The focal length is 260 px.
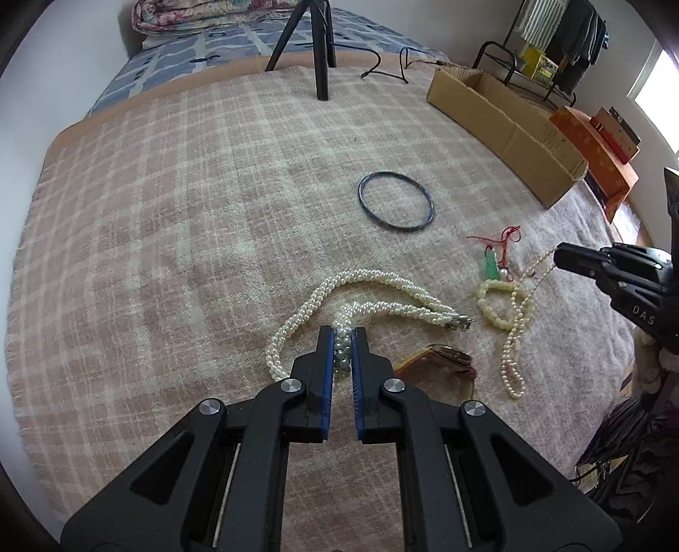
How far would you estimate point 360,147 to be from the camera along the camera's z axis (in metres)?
0.251

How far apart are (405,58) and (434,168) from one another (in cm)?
40.9

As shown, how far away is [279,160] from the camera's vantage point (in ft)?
0.748

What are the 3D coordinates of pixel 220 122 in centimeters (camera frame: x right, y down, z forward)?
(-14.0, -16.9, 24.7)

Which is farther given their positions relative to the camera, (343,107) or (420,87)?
(420,87)

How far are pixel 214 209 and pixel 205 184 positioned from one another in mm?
34

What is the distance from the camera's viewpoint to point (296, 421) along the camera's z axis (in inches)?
2.57

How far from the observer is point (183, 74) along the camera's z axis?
0.337m

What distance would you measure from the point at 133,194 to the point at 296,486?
0.281 m

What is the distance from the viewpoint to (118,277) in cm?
15.4

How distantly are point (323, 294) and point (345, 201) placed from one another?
3.35 inches

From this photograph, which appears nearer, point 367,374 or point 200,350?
point 367,374

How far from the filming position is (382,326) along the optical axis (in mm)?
173

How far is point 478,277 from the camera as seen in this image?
200mm

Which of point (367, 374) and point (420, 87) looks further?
point (420, 87)

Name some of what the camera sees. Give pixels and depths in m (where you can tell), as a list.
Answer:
- plaid blanket (191, 212): 0.190 m
- twisted pearl necklace (374, 293)
- gold wristwatch (446, 361): 0.151 m
- thin pearl strand (516, 335)

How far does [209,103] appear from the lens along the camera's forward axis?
266mm

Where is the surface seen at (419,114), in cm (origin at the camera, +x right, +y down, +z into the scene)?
(11.1, -21.5, 31.0)
